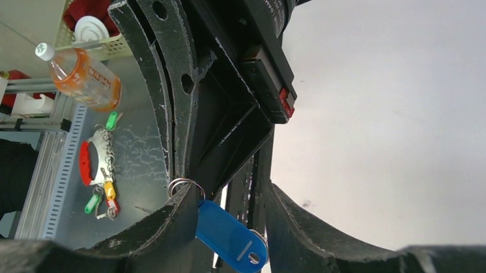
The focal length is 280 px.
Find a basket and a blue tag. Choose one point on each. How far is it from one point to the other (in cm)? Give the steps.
Basket: at (107, 48), depth ≈ 71.3 cm
Blue tag: at (236, 244), depth ≈ 15.8 cm
Offset across the image ≈ 45.7 cm
Depth offset = 71.3 - 15.8 = 55.5 cm
Straight-line distance = √(offset across the image² + depth offset²) = √(45.7² + 55.5²) = 71.9 cm
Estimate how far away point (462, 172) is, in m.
0.47
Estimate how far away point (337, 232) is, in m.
0.08
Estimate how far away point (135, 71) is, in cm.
71.9
